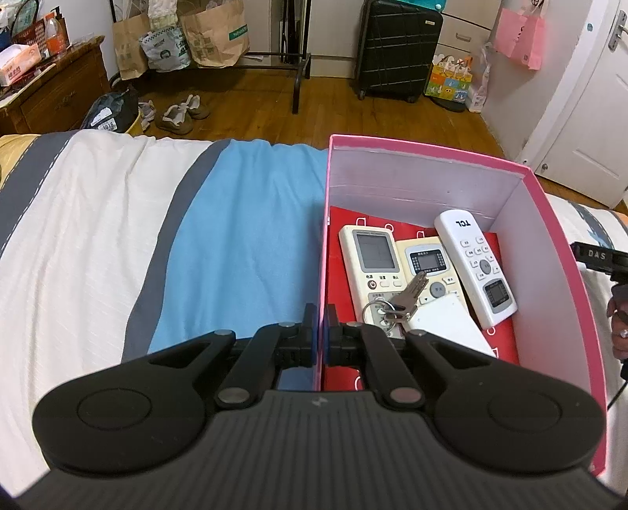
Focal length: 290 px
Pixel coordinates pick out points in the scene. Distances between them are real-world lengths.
the point at (499, 40) / the point at (187, 33) distance	149 cm
range to the point at (187, 33)	95 cm
depth at the point at (376, 179)	26 cm
the point at (499, 40) camera distance	99 cm
the point at (432, 227) distance to camera	30 cm
Distance (the point at (376, 179), the point at (224, 398))	24 cm
further back: the point at (224, 398) or the point at (116, 69)	the point at (116, 69)
distance between the point at (514, 62) and the point at (116, 69)	204 cm
